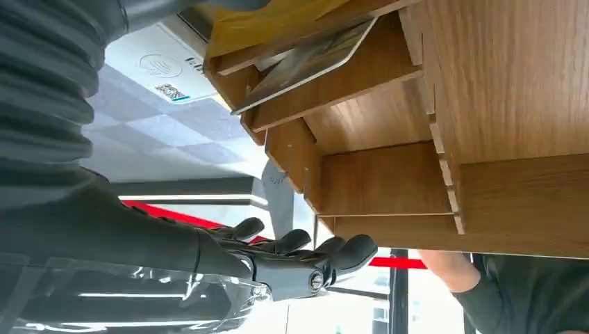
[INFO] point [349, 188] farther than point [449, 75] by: 6 cm
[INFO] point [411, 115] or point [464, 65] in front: Point [464, 65]
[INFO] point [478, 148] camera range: 20 cm
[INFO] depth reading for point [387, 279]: 332 cm
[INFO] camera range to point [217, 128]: 234 cm
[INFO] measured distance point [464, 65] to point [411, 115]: 4 cm
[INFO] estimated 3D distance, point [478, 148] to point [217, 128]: 228 cm
